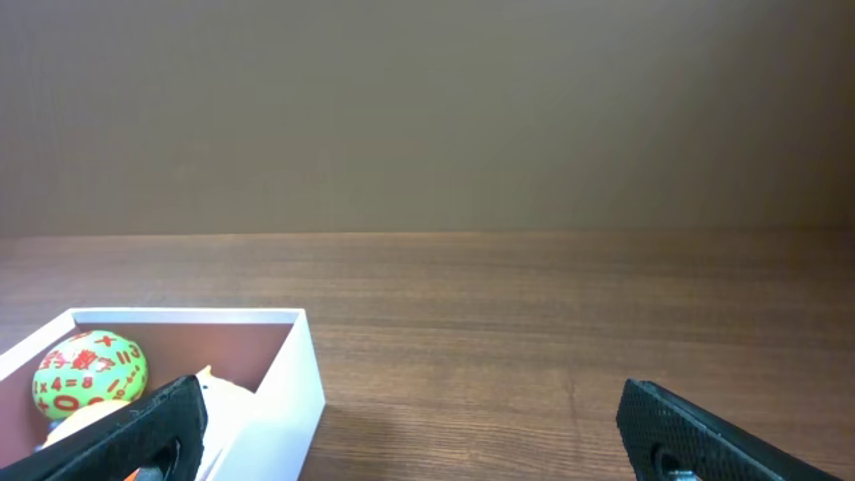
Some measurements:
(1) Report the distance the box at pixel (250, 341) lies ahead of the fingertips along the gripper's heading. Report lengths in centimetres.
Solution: 19.0 cm
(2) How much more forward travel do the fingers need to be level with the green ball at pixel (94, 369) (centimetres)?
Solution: 15.0 cm
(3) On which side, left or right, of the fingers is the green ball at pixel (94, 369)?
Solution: left
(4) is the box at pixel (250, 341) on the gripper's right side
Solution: no
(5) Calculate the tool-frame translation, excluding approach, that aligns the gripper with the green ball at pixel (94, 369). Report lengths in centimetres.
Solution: left: 22.0 cm, down: 12.6 cm
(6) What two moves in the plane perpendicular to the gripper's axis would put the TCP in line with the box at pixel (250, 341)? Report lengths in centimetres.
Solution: left: 13.1 cm, down: 13.3 cm
